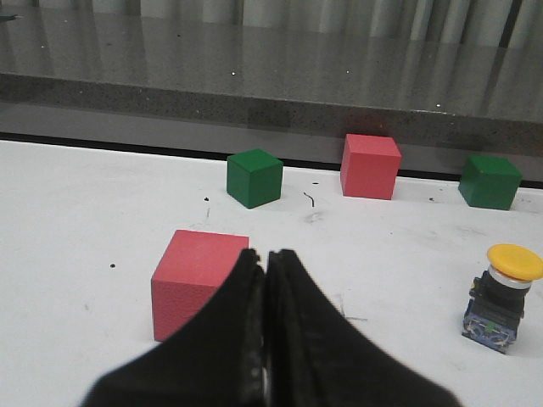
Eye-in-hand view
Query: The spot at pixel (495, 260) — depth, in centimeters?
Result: 31.1 cm
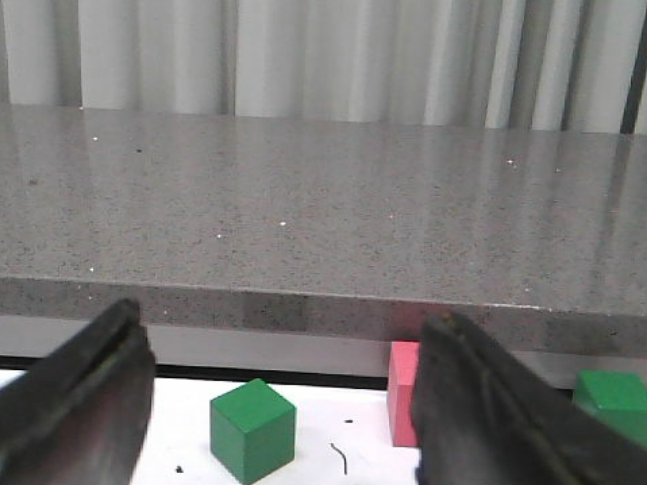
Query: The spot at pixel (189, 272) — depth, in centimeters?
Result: 60.6 cm
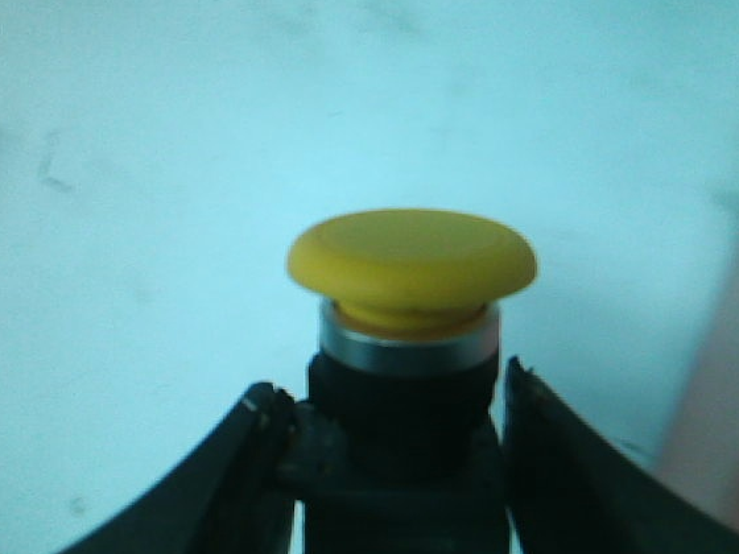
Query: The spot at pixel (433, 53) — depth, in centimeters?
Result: 31.6 cm
